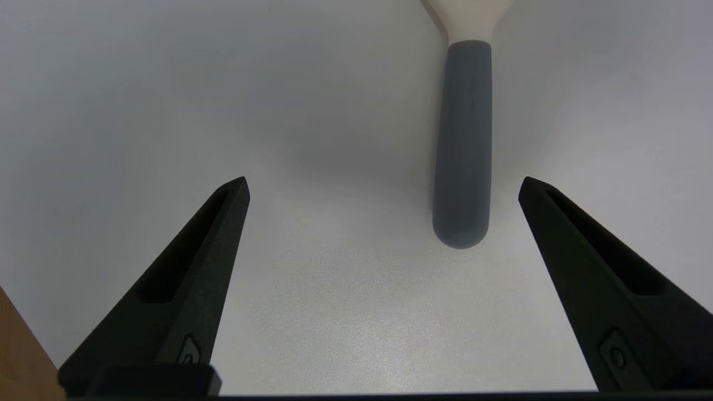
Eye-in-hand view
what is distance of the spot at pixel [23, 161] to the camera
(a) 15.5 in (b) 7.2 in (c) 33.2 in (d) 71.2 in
b
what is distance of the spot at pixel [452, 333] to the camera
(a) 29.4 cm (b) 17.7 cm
b
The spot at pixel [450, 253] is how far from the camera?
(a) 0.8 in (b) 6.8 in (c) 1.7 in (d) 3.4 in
b
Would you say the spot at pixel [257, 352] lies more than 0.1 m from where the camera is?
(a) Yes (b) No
a
